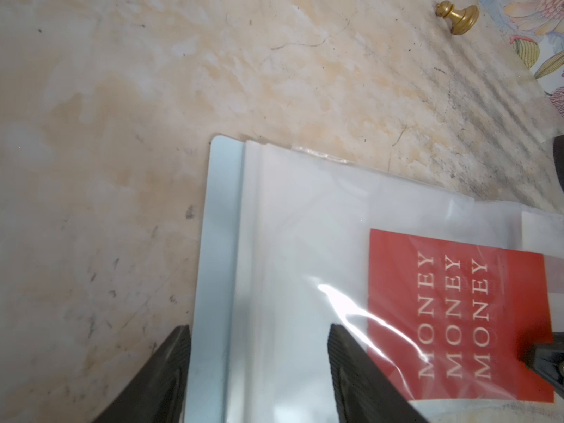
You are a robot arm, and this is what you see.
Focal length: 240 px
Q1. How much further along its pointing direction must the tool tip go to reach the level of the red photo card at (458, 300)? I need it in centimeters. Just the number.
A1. 4.6

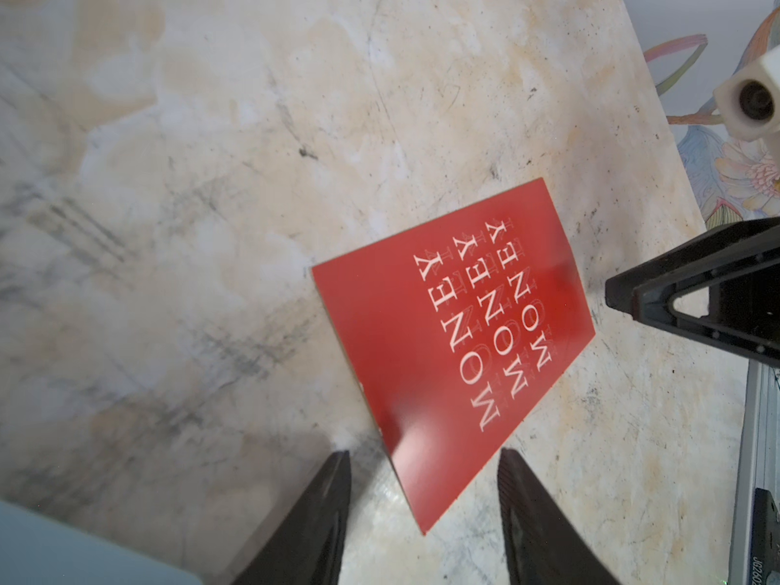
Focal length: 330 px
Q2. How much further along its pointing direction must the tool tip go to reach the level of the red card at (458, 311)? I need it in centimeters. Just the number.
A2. 5.4

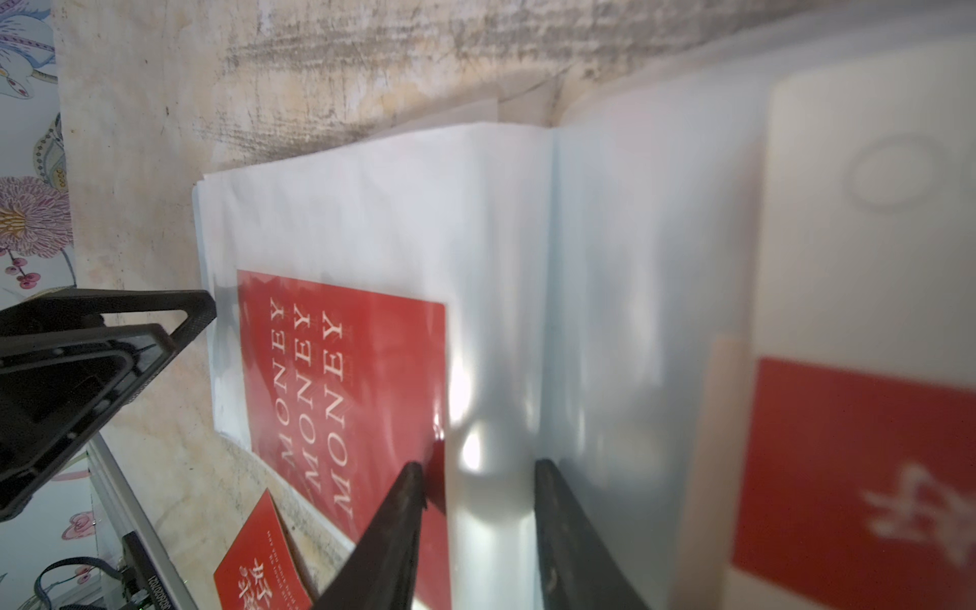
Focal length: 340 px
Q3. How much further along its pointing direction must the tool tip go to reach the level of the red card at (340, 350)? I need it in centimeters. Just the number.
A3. 3.4

